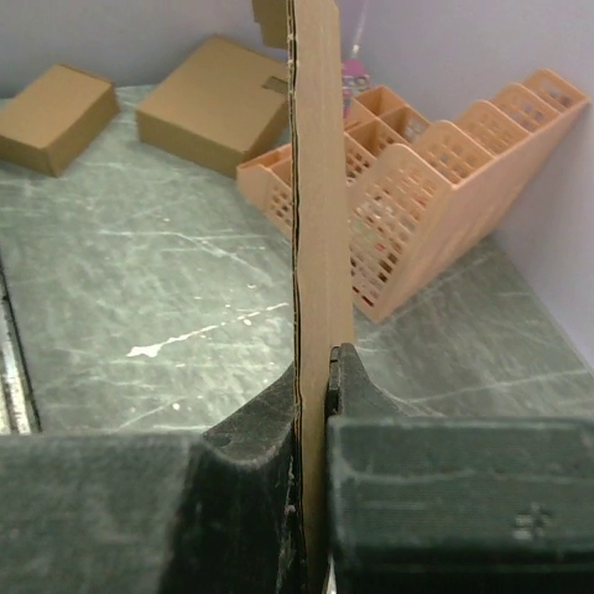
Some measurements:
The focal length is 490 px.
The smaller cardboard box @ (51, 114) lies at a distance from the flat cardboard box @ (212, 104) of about 231 mm.
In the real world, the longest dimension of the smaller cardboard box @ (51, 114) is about 189 mm.
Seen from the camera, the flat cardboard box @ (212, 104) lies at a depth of 780 mm.
